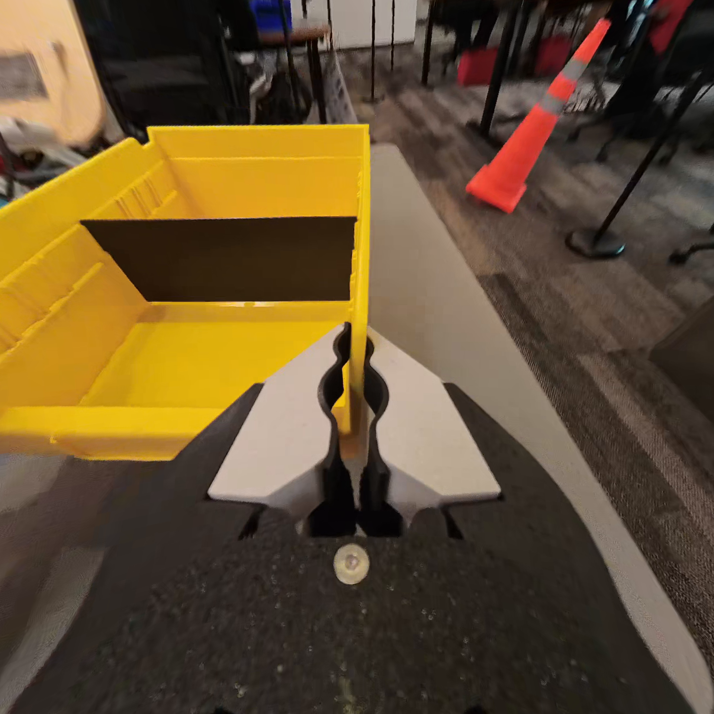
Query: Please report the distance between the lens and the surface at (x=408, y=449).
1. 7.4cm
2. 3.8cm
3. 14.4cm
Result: 1
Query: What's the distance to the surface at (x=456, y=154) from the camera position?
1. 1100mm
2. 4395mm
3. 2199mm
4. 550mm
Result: 3
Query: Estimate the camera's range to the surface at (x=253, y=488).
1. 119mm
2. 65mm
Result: 2
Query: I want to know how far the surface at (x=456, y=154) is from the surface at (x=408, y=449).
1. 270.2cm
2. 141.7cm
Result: 1
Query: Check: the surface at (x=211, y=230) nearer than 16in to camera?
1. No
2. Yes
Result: 2
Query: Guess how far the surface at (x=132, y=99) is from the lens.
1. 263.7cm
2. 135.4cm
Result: 2
